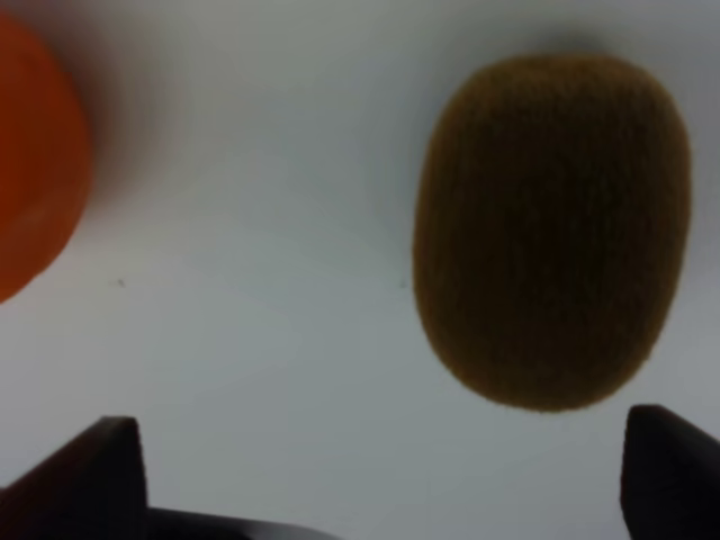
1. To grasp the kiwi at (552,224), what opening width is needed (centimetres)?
Approx. 5.6 cm.
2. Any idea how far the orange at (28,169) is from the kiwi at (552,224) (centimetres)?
Approx. 10.4 cm.
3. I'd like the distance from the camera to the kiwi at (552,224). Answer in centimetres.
Approx. 13.2 cm.
